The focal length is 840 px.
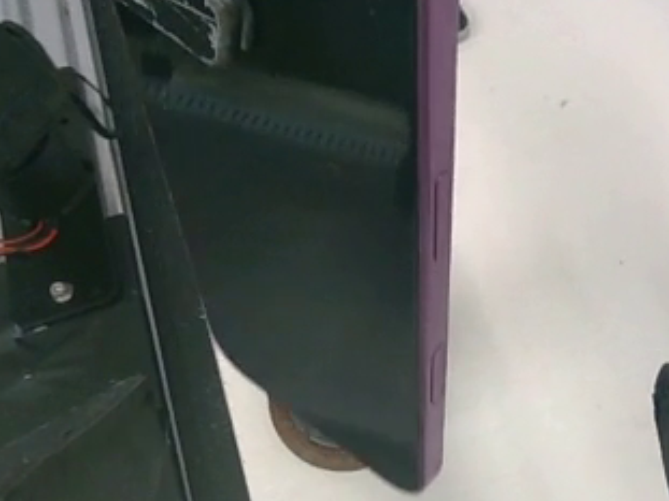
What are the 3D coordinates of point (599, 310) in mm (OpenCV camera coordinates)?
(162, 37, 501)

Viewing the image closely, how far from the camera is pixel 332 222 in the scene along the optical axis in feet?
0.47

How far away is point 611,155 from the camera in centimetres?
54.7

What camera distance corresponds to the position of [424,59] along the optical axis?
11.0 cm

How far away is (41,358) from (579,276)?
0.34 m

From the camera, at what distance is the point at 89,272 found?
562 mm

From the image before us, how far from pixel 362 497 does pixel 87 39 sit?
411 millimetres

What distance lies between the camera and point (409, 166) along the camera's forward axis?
0.12m

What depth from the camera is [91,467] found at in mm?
120

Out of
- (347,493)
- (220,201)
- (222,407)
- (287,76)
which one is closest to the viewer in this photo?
(287,76)

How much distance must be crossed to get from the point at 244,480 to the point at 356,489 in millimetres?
67

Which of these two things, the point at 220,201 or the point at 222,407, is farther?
the point at 222,407

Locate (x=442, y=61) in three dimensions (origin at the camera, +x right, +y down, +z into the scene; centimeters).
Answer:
(1.4, -2.5, 11.2)

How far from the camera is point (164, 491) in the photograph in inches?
19.57

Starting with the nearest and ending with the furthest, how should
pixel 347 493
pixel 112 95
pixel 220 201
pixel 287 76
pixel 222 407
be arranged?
pixel 287 76, pixel 220 201, pixel 347 493, pixel 222 407, pixel 112 95

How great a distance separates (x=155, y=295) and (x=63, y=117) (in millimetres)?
124

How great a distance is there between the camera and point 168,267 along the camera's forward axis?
0.57 m

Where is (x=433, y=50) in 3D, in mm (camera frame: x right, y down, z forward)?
(13, -26, 110)

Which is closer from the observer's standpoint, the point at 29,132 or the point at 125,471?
the point at 125,471

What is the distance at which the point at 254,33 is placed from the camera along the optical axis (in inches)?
5.07

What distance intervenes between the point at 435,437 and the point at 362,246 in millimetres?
58

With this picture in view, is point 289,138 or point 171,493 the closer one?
point 289,138

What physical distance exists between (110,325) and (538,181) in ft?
0.96
